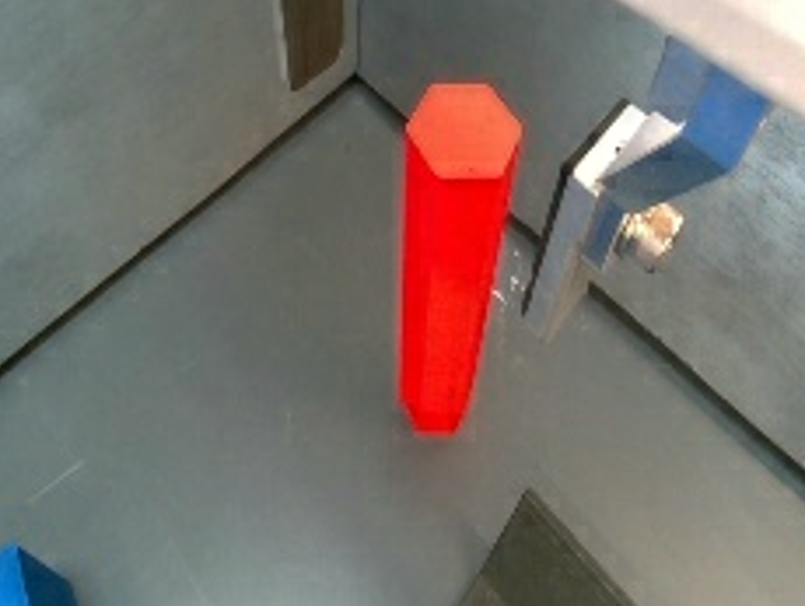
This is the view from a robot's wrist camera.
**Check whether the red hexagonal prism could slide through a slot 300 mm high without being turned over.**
yes

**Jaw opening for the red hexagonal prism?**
36 mm

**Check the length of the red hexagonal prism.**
149 mm

